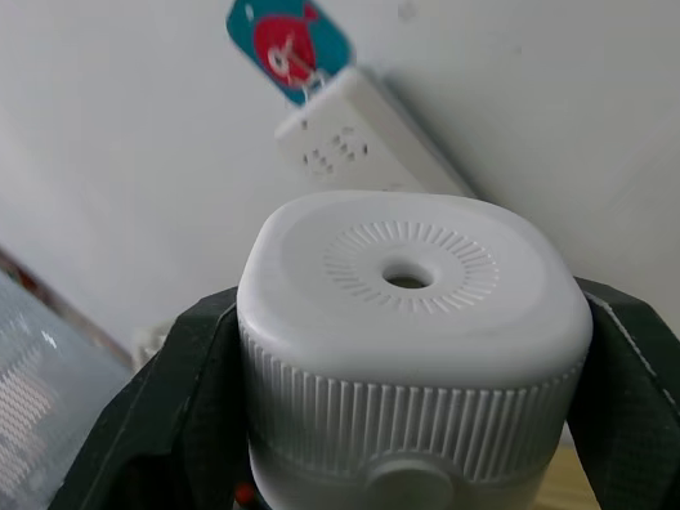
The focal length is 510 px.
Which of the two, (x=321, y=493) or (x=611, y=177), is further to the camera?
(x=611, y=177)

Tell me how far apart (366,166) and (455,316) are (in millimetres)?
210

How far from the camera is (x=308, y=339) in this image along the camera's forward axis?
6.8cm

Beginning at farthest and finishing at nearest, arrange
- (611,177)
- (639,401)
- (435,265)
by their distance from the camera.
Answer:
(611,177) > (435,265) > (639,401)

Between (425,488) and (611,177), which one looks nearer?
(425,488)

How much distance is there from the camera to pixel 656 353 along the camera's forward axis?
6.8 cm

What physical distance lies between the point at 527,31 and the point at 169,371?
0.687 feet

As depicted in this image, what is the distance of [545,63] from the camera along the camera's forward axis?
0.709 ft

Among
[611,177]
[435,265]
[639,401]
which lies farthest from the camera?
[611,177]

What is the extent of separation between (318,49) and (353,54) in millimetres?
23

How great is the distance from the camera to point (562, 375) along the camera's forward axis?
0.226 feet

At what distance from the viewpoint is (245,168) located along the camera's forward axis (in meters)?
0.412

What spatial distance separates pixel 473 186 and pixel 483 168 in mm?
14

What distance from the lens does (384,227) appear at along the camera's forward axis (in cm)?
9.9

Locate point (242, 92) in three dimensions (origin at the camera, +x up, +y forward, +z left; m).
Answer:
(0.112, 0.344, 0.067)

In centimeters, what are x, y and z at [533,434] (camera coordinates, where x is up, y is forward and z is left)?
(-2.6, 7.2, -2.8)

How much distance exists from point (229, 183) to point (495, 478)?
402 mm

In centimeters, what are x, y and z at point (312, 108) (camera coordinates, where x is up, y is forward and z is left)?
(8.1, 27.5, 1.5)

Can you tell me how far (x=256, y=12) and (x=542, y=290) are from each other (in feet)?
0.883

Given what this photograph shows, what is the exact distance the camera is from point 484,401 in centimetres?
6.7

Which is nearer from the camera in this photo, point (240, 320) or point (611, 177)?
point (240, 320)

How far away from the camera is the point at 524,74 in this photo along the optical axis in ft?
0.740

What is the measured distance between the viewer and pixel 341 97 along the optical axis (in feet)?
0.839
